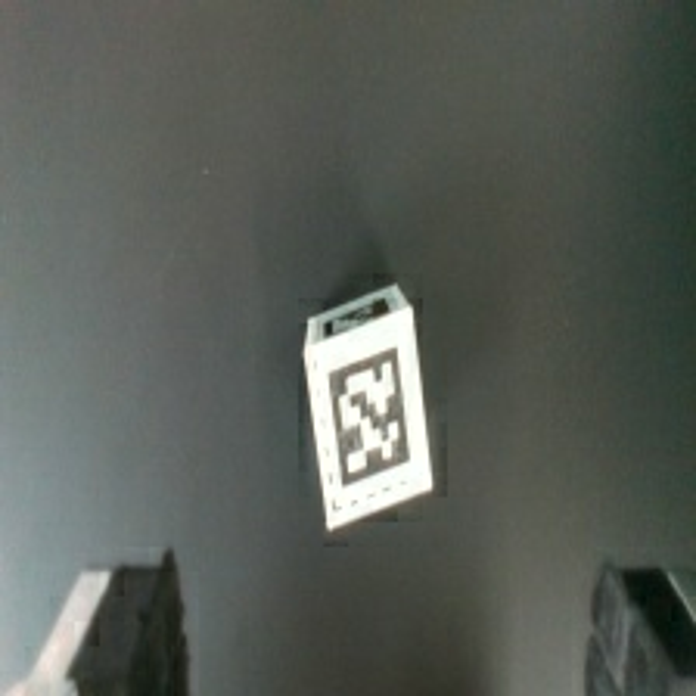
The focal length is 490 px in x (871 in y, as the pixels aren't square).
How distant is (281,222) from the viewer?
0.163 metres

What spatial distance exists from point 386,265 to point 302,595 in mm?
72

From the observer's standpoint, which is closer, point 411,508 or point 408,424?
point 408,424

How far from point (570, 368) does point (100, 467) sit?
16.3 cm

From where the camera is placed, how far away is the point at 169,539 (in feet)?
0.561

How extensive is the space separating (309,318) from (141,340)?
0.056 metres

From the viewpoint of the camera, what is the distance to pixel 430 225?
0.166 meters

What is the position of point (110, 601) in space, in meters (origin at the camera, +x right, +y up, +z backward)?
(-0.036, -0.022, -0.073)

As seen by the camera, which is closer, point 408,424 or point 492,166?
point 408,424

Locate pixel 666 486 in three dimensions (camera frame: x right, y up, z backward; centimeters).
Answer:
(11.4, -2.9, -17.8)

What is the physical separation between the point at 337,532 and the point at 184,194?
0.083 meters

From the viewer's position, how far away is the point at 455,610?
0.179 m

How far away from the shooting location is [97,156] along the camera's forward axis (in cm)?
15.8

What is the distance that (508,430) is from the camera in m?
0.174

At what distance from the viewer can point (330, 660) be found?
0.178m

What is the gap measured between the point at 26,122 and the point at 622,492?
21.4 centimetres

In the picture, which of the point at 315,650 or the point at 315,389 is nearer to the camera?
the point at 315,389

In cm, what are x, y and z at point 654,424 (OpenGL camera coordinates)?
(10.8, -1.6, -17.6)

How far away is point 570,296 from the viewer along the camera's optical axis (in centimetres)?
17.0

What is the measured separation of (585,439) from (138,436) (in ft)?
0.512

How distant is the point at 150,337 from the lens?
0.539ft
